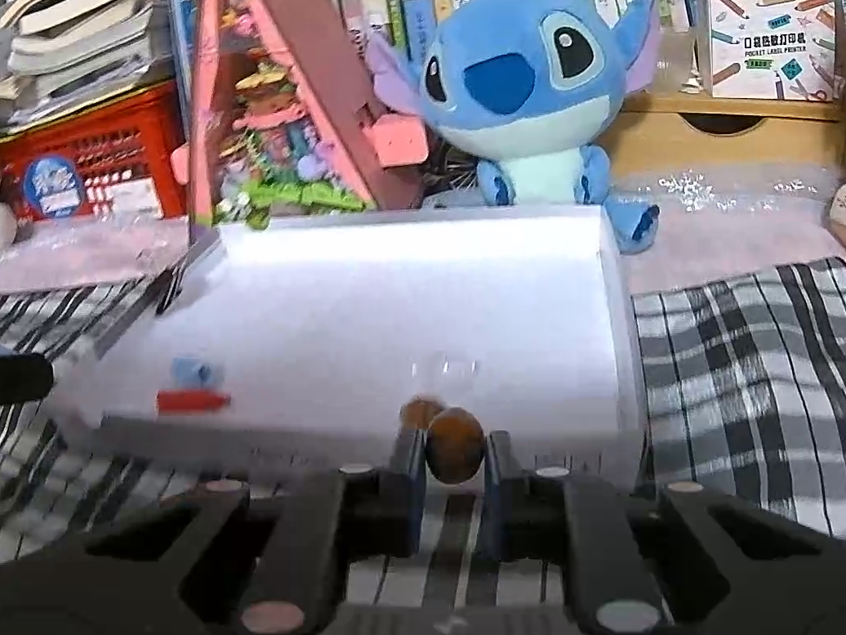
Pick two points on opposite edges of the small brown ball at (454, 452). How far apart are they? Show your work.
Physical size ≈ 1.7 cm
Opposite edges: (452, 485), (457, 408)
Size in pixels = √((457 - 452)² + (485 - 408)²) = 77 px
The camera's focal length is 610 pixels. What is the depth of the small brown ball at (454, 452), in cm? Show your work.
Depth = focal length × physical size / size in pixels = 610 × 1.7 / 77 = 13.5 cm
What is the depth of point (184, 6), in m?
0.470
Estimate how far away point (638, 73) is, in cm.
39.7
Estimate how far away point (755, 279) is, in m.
0.332
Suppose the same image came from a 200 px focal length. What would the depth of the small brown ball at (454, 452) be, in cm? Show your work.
Depth = focal length × physical size / size in pixels = 200 × 1.7 / 77 = 4.4 cm
